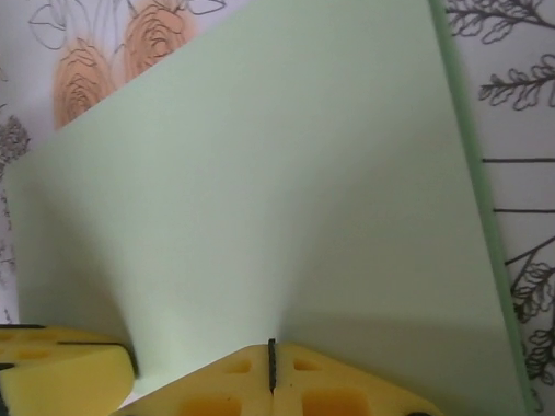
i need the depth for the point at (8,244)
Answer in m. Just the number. 0.198
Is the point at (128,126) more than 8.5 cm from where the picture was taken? yes
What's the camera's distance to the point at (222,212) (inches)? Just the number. 4.1
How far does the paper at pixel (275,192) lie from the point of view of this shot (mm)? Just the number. 94
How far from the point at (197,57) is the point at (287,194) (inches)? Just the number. 1.6
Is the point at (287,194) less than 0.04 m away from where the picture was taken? no
